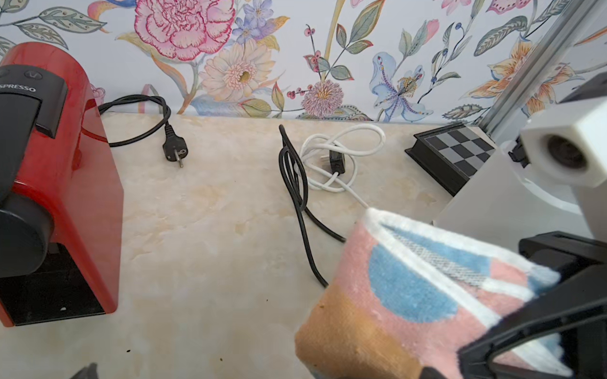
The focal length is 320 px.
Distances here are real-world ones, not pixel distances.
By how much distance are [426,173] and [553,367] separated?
0.533 m

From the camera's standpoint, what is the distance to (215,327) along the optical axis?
346mm

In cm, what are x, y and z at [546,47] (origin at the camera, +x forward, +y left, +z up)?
(78.8, -51.1, 28.3)

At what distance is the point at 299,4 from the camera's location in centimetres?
56.0

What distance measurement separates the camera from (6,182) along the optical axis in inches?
6.84

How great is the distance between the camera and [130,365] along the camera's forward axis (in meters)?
0.295

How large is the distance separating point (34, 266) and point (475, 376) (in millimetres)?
271

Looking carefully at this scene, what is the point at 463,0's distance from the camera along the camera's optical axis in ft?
2.162

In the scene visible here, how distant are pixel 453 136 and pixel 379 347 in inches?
25.36

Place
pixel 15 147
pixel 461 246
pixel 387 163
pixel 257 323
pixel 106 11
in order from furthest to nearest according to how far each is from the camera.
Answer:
pixel 387 163
pixel 106 11
pixel 257 323
pixel 15 147
pixel 461 246

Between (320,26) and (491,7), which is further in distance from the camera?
(491,7)

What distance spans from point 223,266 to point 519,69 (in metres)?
0.805

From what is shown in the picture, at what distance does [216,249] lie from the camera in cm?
41.3

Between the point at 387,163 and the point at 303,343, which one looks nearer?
the point at 303,343

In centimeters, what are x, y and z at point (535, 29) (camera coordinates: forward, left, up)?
(76.2, -47.3, 30.9)

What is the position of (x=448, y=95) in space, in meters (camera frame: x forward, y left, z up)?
(0.812, -0.324, 0.202)

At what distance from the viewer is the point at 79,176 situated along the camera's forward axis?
0.835 feet

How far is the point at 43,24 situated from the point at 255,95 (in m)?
0.360

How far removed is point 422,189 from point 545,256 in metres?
0.442

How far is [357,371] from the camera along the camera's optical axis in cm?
15.6

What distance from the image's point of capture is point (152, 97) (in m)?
0.565

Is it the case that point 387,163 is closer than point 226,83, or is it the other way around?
point 226,83

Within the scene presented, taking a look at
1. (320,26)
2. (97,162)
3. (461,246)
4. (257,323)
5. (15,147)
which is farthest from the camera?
(320,26)
